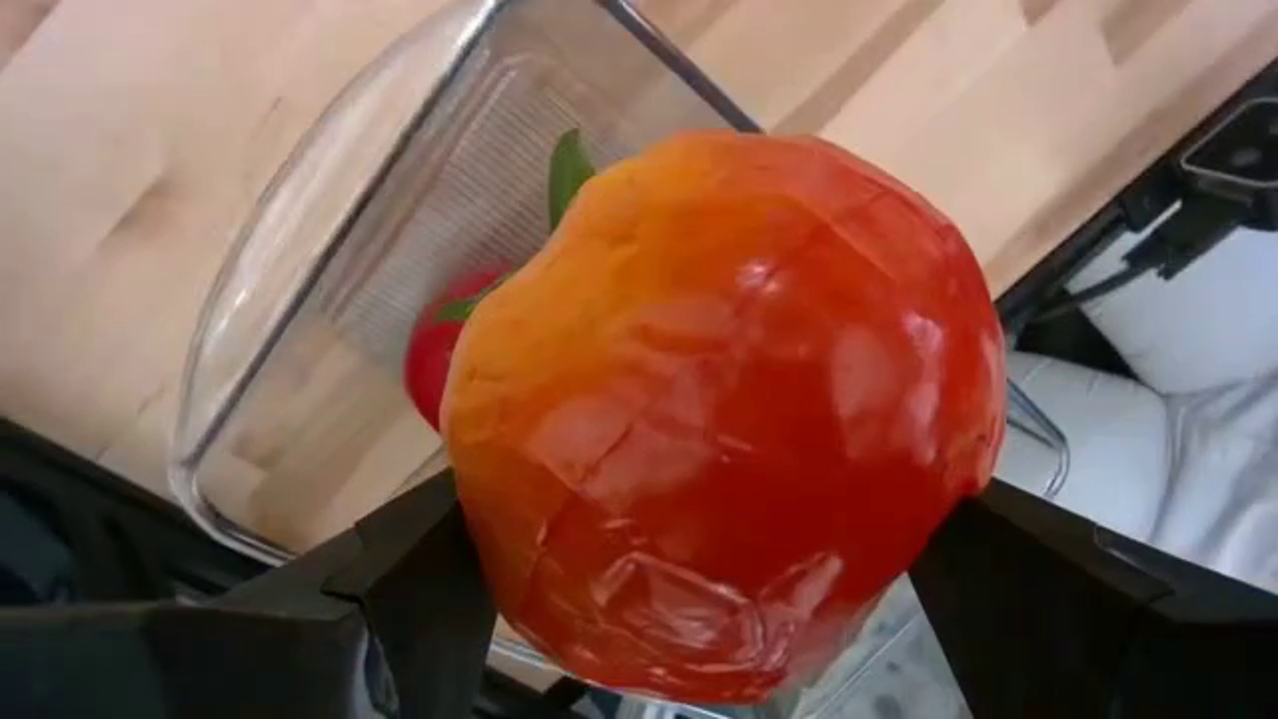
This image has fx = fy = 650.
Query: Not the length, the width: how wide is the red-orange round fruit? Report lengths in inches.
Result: 2.9 in
